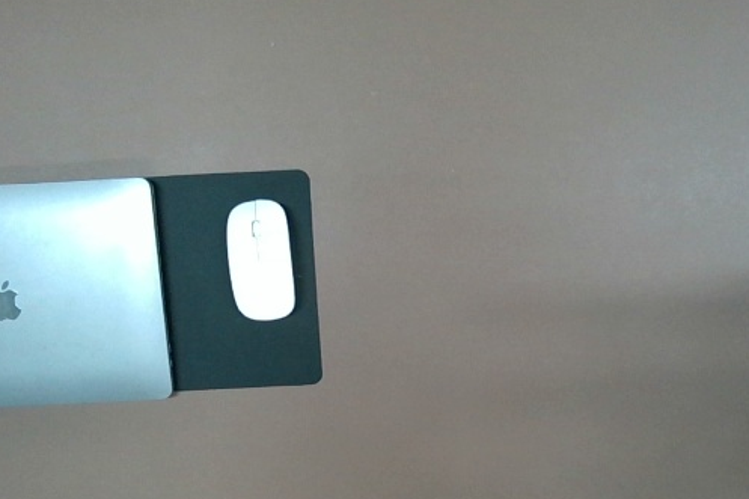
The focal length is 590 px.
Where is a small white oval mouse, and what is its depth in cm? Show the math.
Pixel: (258, 229)
Opposite edges: (254, 201), (266, 320)
Size in pixels = sqrt((266 - 254)^2 + (320 - 201)^2) = 120 px
Real size ≈ 11.2 cm
Distance = focal length * real size / size in pixels = 590 * 11.2 / 120 = 55.1 cm
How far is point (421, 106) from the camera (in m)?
0.55
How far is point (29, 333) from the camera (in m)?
0.56
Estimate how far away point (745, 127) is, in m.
0.56
